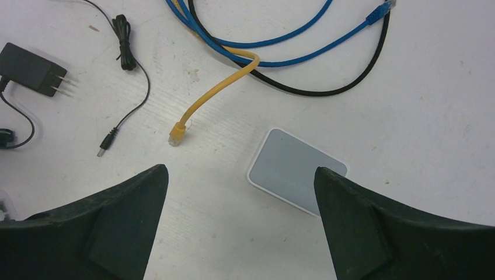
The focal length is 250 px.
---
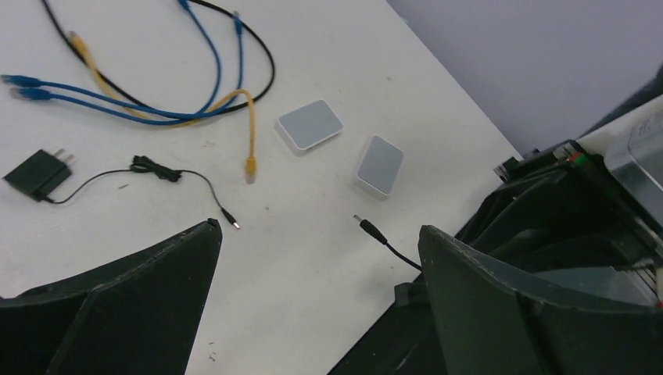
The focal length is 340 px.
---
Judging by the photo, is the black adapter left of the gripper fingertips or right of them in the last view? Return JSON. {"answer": "left"}
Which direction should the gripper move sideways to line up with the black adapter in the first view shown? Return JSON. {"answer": "left"}
